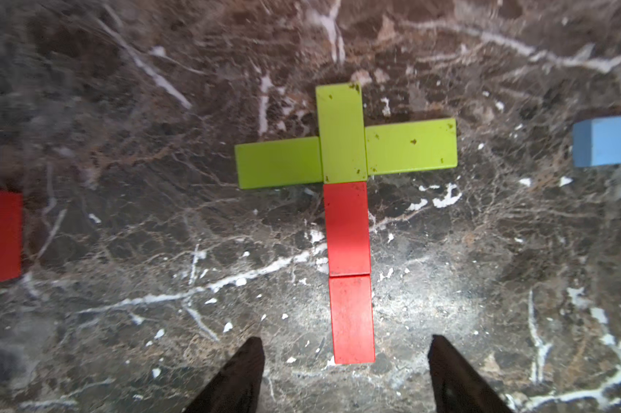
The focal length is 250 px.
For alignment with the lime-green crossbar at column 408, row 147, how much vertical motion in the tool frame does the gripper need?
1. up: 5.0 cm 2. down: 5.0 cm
1
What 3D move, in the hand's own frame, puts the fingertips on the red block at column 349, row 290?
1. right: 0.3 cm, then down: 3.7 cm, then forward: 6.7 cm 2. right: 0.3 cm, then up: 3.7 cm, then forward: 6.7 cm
1
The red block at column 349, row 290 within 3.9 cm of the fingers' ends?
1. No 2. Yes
1
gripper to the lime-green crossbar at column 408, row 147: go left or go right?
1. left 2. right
2
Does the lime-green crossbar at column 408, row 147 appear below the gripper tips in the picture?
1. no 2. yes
1
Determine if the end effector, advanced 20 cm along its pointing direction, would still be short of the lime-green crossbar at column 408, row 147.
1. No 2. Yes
1
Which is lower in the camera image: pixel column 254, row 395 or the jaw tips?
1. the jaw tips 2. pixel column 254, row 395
2
